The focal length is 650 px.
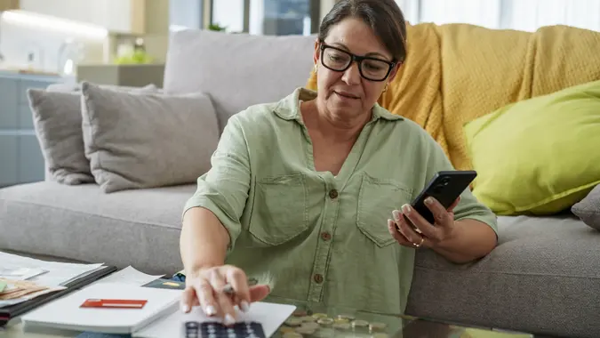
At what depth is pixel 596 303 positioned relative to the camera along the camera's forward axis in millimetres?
1255

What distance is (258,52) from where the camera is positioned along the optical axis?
2.23 meters

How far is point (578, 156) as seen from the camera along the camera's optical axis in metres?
1.53

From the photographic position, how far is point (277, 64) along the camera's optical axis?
2182 millimetres

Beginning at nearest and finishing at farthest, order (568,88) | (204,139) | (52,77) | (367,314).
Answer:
1. (367,314)
2. (568,88)
3. (204,139)
4. (52,77)

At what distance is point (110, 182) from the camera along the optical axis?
1.91m

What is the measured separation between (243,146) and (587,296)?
73 centimetres

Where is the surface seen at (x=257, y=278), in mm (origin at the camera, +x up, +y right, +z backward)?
(-211, -82, -1243)

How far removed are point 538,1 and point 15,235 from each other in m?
3.69

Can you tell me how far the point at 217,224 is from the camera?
108 centimetres

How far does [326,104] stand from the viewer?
4.27 feet

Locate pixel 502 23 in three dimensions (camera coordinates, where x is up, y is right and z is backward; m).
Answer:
(1.01, 1.40, -4.48)

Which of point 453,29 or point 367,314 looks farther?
point 453,29

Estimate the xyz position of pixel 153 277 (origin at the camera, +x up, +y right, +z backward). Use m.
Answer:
(-0.19, -0.25, -1.11)

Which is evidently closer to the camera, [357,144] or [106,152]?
[357,144]

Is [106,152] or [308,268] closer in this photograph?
[308,268]

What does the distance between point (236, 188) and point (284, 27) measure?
4773mm

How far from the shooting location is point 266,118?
1317 mm

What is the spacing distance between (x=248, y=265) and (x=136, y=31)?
4.61 meters

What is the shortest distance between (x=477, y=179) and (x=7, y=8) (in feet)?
11.7

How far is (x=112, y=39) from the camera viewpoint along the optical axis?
218 inches

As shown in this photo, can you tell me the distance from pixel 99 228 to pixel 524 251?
3.62ft

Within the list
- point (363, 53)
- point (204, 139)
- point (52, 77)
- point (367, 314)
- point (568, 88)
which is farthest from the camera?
point (52, 77)
